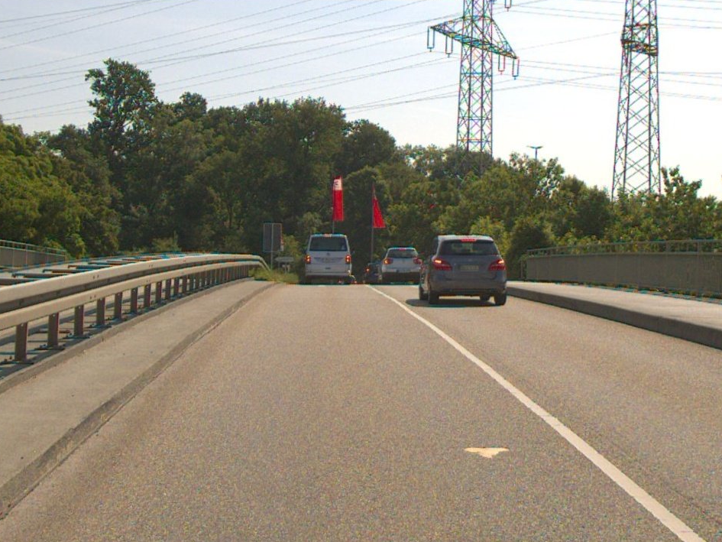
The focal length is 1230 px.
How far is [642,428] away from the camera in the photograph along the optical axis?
31.0 ft

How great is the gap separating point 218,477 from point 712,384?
6460 mm

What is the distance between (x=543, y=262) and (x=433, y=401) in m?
36.6

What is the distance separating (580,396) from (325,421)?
2.84 metres

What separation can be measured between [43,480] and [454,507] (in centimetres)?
239

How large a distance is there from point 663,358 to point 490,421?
19.1 feet

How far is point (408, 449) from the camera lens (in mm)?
8391

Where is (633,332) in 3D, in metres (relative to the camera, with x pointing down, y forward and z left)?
(0.89, 19.00, -4.17)

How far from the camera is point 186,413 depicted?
32.2 ft

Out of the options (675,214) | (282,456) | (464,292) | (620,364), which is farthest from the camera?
(675,214)

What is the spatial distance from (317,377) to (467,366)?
6.59 ft

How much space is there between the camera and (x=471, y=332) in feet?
61.1

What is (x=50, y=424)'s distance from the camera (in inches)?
326

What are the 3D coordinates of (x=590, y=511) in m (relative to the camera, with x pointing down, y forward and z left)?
(1.24, 6.78, -1.25)

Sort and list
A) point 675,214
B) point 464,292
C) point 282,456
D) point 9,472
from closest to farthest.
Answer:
point 9,472 → point 282,456 → point 464,292 → point 675,214

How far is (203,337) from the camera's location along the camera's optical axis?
16656mm

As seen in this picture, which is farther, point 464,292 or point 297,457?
point 464,292

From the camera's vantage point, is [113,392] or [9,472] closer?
[9,472]

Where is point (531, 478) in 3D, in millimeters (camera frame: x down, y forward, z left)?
(1194, 7561, -1035)

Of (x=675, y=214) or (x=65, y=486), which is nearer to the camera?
(x=65, y=486)

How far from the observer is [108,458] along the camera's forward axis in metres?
7.88

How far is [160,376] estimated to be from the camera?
1215 centimetres

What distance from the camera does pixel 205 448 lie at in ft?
27.3
